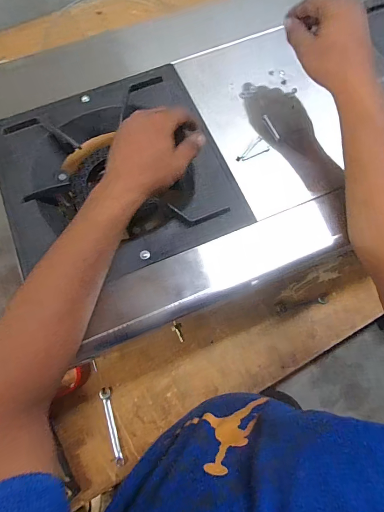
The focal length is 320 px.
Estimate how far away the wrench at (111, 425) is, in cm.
60.1
